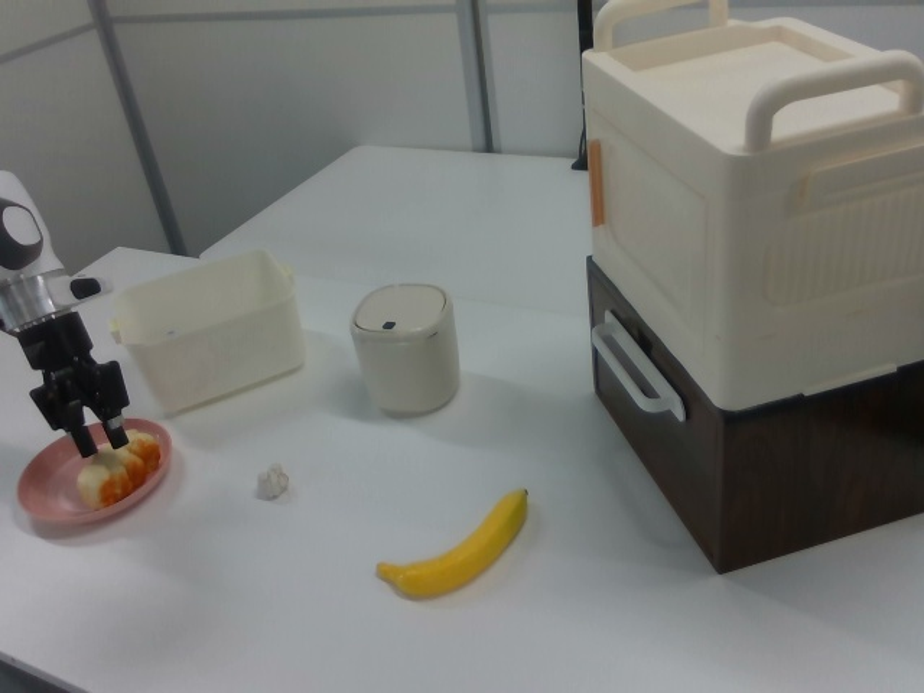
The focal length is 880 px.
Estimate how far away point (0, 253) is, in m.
0.943
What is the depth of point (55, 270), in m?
1.048
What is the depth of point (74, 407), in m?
1.097
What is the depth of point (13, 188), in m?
1.028
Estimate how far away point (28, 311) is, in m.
1.025
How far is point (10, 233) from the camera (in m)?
0.950
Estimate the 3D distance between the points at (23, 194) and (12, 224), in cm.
10.1
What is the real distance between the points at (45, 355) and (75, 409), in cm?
9.0
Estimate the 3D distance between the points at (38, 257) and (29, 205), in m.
0.066
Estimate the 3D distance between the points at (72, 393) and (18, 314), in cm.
11.5
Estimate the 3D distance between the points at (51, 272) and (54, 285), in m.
0.018
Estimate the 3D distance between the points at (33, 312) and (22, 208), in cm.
12.2
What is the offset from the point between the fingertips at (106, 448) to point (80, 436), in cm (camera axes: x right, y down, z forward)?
-3.4, -1.4, 0.3
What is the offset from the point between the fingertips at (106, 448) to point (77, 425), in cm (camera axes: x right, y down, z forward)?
-3.8, -2.8, 0.5
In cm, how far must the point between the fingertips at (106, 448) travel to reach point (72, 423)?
5.2
